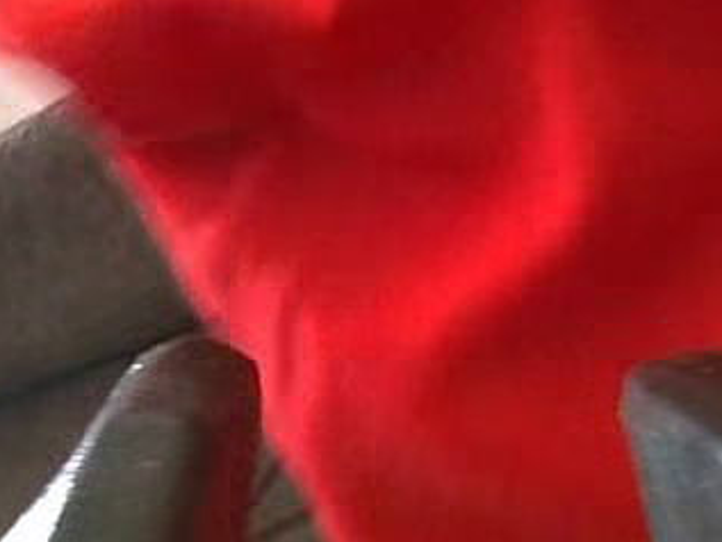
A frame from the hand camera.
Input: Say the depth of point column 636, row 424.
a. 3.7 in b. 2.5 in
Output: a
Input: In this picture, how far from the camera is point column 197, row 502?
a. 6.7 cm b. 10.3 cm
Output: a
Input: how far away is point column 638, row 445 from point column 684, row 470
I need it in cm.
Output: 1.2 cm
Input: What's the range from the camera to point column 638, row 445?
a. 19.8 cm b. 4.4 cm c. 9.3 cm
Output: c
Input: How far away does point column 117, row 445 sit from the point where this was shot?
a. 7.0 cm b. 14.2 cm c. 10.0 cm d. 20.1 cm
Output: a
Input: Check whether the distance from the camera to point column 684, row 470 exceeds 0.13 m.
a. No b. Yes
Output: a
